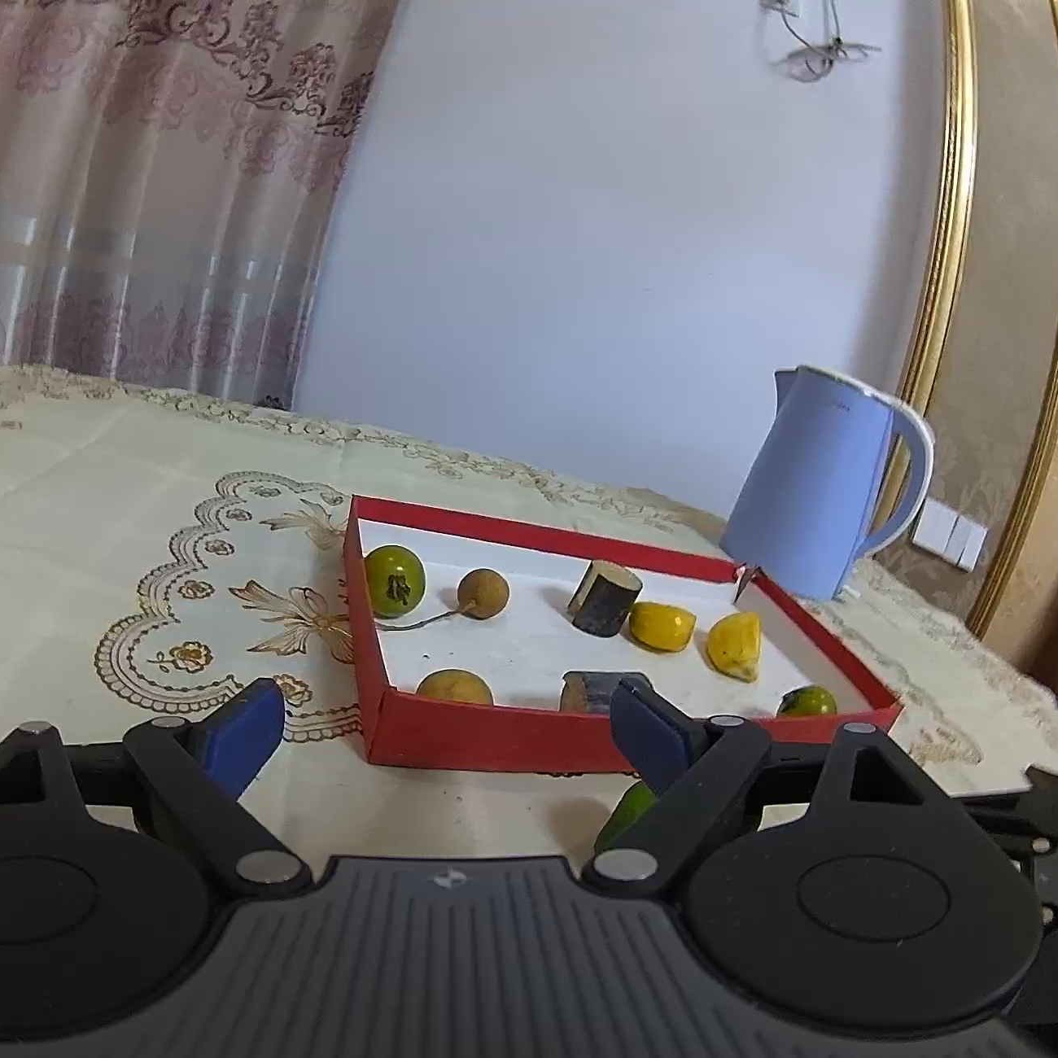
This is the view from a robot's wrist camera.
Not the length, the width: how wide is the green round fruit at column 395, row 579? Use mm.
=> 28 mm
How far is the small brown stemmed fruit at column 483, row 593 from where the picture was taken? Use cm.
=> 31.7 cm
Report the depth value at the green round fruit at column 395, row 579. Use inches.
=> 11.3 in
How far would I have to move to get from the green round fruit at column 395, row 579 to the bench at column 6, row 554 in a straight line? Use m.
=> 0.201 m
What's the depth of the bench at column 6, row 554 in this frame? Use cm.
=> 24.8 cm
